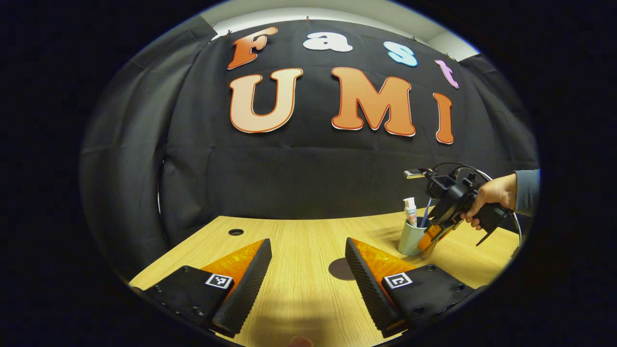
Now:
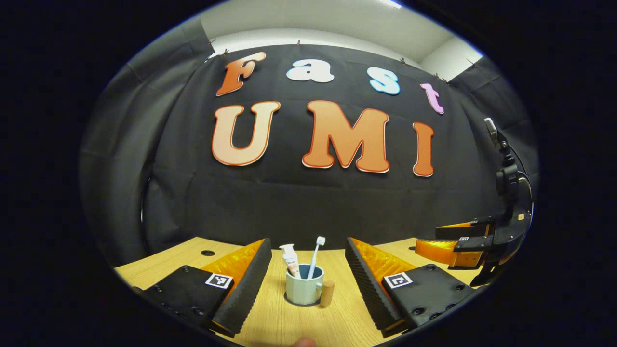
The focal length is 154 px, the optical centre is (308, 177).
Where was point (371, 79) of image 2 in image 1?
[389, 51]
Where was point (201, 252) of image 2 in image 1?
[229, 232]
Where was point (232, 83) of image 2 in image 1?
[244, 56]
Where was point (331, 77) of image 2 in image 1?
[350, 47]
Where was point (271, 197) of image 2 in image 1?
[301, 163]
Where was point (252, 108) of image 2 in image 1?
[272, 75]
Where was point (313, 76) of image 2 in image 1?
[331, 46]
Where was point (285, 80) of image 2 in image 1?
[302, 49]
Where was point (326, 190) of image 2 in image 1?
[358, 153]
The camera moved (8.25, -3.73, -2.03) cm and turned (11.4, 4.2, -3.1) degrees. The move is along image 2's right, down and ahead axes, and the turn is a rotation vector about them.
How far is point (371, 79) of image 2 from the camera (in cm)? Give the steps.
Match in image 1: (389, 51)
Lens distortion: too large to triangulate
Depth ~ 65.7 cm
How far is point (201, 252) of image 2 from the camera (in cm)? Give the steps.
Match in image 1: (229, 232)
Lens distortion: too large to triangulate
Depth ~ 43.8 cm
